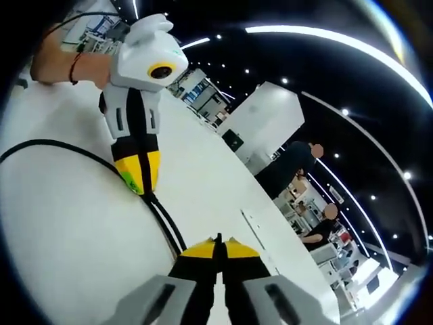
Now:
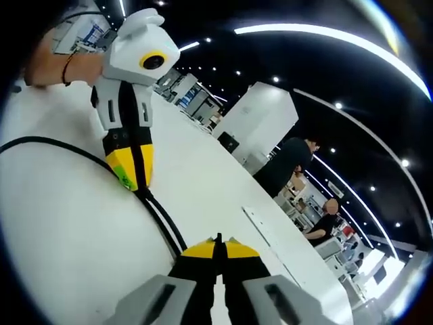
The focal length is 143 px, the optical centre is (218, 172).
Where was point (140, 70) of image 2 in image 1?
[148, 79]
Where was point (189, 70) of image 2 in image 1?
[198, 65]
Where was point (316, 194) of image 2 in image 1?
[317, 198]
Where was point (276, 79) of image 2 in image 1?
[285, 81]
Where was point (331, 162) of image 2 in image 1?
[334, 167]
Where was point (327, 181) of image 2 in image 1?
[328, 185]
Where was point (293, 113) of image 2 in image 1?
[300, 115]
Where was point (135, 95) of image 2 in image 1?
[143, 101]
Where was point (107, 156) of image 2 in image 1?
[116, 161]
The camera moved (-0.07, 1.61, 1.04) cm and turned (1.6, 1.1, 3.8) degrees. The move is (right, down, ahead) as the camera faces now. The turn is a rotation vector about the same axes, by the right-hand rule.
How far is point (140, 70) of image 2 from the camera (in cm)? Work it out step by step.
Match in image 1: (148, 79)
Lens distortion: too large to triangulate
Depth by eye ≈ 9.9 cm
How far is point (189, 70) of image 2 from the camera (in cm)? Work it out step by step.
Match in image 1: (198, 65)
Lens distortion: too large to triangulate
Depth by eye ≈ 472.1 cm
